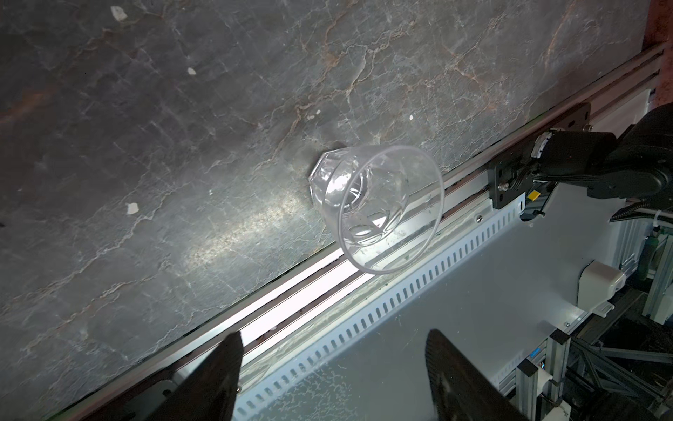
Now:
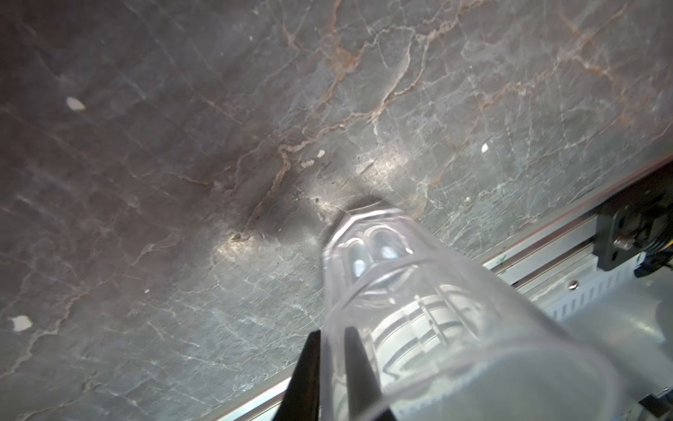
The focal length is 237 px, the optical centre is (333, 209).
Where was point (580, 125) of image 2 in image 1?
[465, 108]
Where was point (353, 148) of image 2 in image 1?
[336, 110]
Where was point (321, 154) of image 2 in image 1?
[318, 112]
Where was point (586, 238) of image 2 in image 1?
[483, 186]
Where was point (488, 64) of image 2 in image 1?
[408, 68]
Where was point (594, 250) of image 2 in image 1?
[489, 195]
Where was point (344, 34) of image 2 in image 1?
[330, 46]
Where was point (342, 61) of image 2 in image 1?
[329, 60]
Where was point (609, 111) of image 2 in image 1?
[480, 101]
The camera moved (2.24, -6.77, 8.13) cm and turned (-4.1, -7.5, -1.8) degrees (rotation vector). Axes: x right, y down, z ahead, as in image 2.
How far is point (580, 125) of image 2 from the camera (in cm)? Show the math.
Same point in image 1: (465, 108)
Lens distortion: small
With the camera's turn undone = (465, 108) rotated by (4.1, 7.5, 1.8) degrees = (519, 82)
Shift in x = 519 - 580 = -61 px
Pixels from centre = 519 - 333 = 186 px
Depth = (focal length * move right - pixels from centre * move ahead) / shift = (237 * 2.24 - 186 * 8.13) / (-61) = (530.88 - 1512.18) / (-61) = -981.3 / (-61) = 16.1 cm
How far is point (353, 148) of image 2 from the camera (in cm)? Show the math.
Same point in image 1: (336, 110)
Lens distortion: small, but non-square pixels can throw off triangulation
Depth by eye: about 12.2 cm
